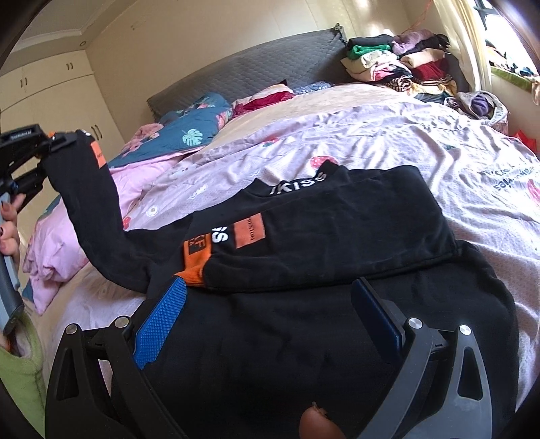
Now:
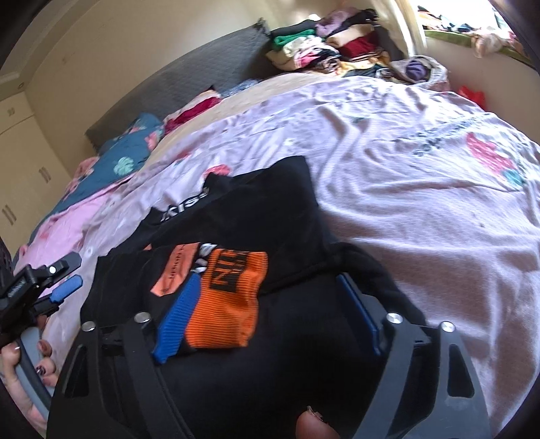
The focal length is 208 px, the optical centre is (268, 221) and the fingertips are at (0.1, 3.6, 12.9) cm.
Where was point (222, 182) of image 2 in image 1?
[343, 172]
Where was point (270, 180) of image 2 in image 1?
[398, 180]
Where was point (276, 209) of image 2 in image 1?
[409, 206]
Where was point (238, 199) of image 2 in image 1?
[368, 190]
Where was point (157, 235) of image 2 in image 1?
[270, 206]
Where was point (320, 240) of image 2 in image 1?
[449, 236]
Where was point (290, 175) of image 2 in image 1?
[417, 180]
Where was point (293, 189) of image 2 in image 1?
[422, 193]
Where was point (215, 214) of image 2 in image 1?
[345, 198]
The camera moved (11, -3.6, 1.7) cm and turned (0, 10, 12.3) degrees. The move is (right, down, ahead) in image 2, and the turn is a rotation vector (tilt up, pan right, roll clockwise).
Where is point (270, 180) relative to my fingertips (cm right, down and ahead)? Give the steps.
Match in image 1: (398, 180)
Lens distortion: too large to triangulate
Estimated depth ≈ 24.2 cm
Right of the camera = (x − centre x) × depth / focal length = (270 − 268) × 24.2 / 208 = 0.2 cm
Down from the camera = (y − centre y) × depth / focal length = (180 − 221) × 24.2 / 208 = -4.8 cm
Offset = (right, down, depth) − fingertips = (0.2, -4.8, 24.2) − (0.1, 3.6, 12.9) = (0.1, -8.4, 11.3) cm
Between the fingers? no
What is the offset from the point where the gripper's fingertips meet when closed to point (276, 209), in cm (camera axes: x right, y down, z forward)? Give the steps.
Match in image 1: (409, 206)
Lens distortion: too large to triangulate
Estimated depth ≈ 20.8 cm
Right of the camera = (x − centre x) × depth / focal length = (276 − 268) × 20.8 / 208 = 0.8 cm
Down from the camera = (y − centre y) × depth / focal length = (209 − 221) × 20.8 / 208 = -1.2 cm
Offset = (right, down, depth) − fingertips = (0.8, -1.2, 20.8) − (0.1, 3.6, 12.9) = (0.7, -4.8, 7.9) cm
Between the fingers? no
